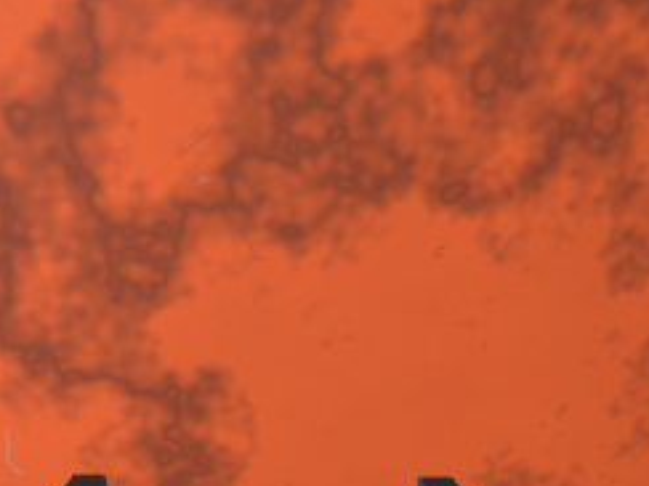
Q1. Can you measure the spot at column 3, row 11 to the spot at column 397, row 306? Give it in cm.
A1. ~7.4 cm

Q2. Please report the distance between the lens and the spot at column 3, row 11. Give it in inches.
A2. 4.3 in.

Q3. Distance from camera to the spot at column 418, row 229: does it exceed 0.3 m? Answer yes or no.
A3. no

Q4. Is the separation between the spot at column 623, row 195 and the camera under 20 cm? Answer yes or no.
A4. yes

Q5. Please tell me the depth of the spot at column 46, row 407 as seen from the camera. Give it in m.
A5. Roughly 0.128 m from the viewpoint.

